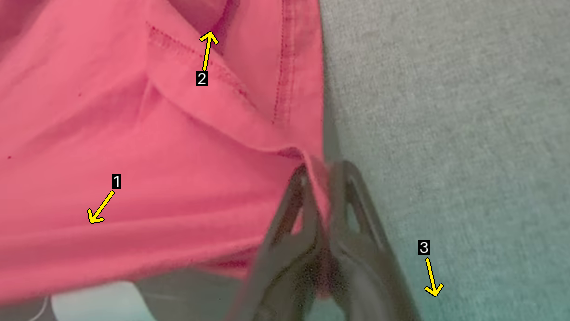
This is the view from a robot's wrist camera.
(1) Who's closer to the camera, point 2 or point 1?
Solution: In the comparison between point 2 and point 1, the closer to the camera is point 1.
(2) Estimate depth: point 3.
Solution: Point 3 sits 135 mm from the camera.
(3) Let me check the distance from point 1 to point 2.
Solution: Measured point to point, point 1 and point 2 are 95 mm apart.
